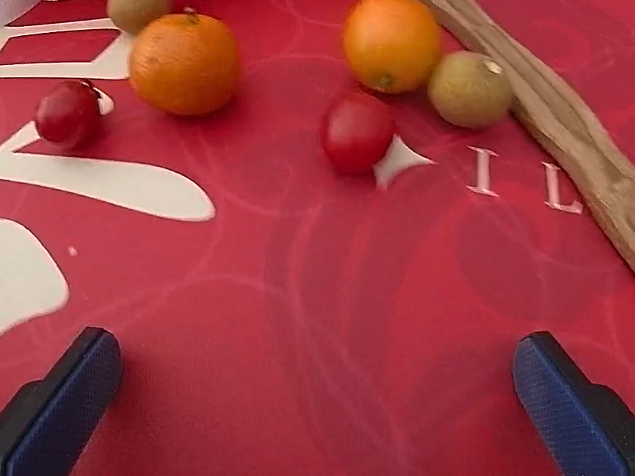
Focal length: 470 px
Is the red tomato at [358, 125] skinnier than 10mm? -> nope
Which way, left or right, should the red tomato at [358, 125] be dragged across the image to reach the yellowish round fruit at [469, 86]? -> right
